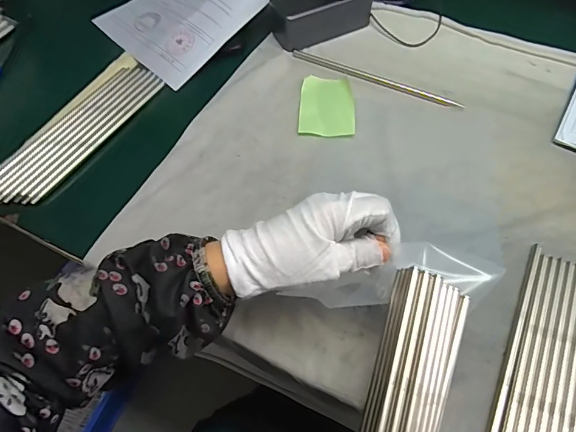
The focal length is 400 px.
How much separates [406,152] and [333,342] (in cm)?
22.1

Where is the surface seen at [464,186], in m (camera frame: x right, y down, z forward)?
(0.185, -0.030, 0.403)

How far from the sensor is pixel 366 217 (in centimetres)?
25.9

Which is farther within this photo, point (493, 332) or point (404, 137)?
point (404, 137)

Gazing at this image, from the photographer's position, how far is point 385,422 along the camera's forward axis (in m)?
0.235

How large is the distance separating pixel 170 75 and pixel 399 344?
433 mm

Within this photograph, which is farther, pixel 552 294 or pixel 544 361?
pixel 552 294

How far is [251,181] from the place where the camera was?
0.432 m

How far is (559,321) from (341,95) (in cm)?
33.4

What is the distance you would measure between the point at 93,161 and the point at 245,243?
0.295 m

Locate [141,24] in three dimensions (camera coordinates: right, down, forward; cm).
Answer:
(-20.0, -26.4, 59.0)

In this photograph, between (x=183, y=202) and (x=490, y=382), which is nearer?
(x=490, y=382)

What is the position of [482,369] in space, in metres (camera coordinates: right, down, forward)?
(0.163, 0.128, 0.310)

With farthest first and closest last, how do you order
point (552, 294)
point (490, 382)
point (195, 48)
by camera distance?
1. point (195, 48)
2. point (552, 294)
3. point (490, 382)

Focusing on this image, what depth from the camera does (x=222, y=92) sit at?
504 mm

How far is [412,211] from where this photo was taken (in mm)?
390

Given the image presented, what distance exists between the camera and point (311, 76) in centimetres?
50.0

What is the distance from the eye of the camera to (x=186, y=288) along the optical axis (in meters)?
0.249

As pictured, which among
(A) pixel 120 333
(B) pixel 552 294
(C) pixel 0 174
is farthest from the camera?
(C) pixel 0 174

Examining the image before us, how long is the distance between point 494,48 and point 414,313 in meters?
0.439

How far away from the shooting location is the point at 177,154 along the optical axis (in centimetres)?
45.4

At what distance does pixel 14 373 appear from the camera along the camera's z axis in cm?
24.4

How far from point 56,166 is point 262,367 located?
31.9 cm
